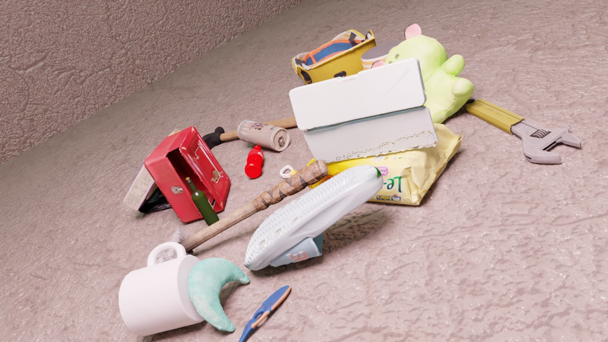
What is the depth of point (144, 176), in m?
0.940
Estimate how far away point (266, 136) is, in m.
1.000
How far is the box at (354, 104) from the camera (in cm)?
63.7
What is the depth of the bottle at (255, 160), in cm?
96.5
